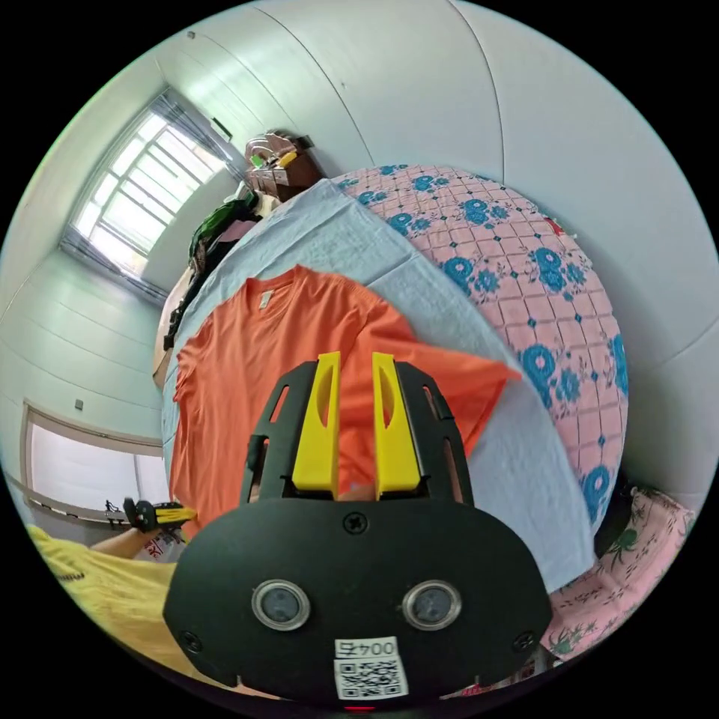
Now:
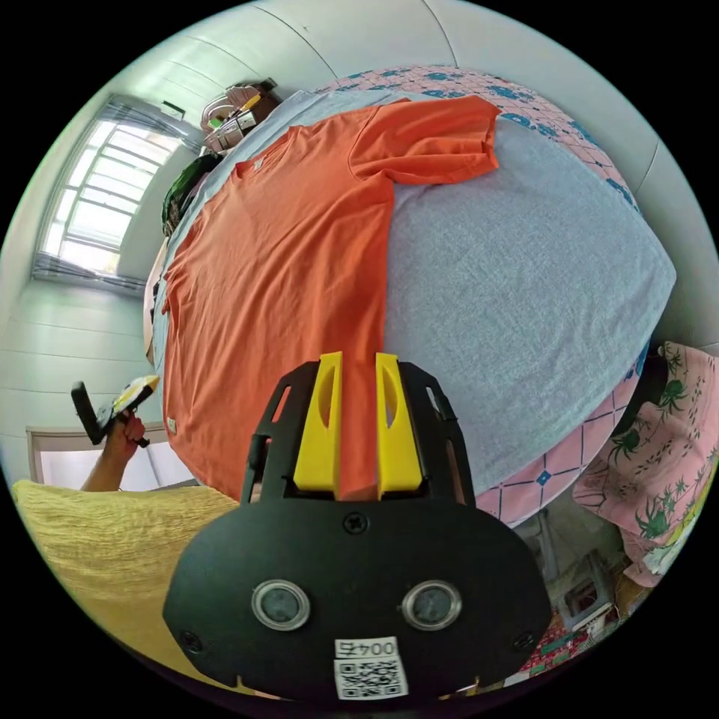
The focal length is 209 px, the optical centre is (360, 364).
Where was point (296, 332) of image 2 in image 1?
hidden
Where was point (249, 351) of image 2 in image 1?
hidden
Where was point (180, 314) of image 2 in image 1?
[190, 428]
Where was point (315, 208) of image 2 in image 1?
hidden
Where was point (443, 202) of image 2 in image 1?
hidden
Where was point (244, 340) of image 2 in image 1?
hidden
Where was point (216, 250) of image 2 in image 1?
[220, 396]
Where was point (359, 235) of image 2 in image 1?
hidden
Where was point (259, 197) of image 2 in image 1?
[258, 370]
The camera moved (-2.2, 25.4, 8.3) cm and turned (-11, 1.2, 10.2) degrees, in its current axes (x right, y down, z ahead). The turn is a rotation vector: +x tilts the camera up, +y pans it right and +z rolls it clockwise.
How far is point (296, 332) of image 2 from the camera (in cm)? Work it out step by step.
Same point in image 1: hidden, so can't triangulate
Depth by eye ≈ 19.1 cm
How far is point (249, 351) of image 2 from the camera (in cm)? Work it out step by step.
Same point in image 1: hidden, so can't triangulate
Depth by eye ≈ 22.4 cm
